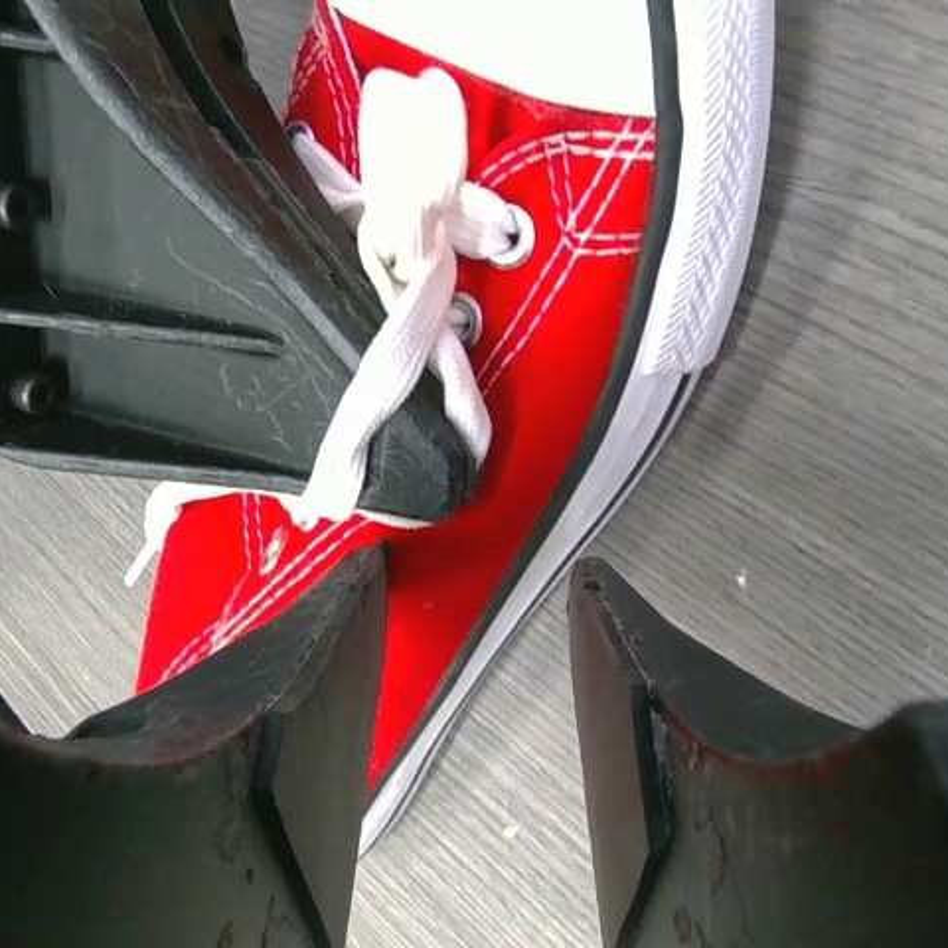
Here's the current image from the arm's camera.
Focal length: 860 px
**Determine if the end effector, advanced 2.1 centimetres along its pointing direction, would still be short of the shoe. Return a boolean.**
true

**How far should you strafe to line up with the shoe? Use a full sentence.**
The horizontal offset in the image from the tool tip to the shoe is 0.9 centimetres right.

